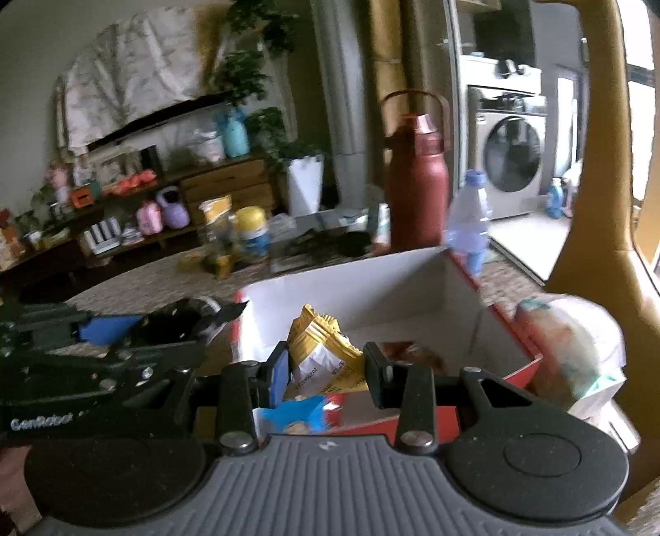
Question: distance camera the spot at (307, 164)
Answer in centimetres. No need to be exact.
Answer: 166

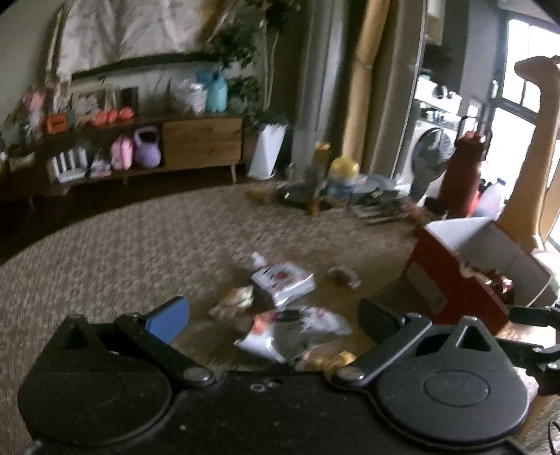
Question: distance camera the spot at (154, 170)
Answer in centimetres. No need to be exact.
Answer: 146

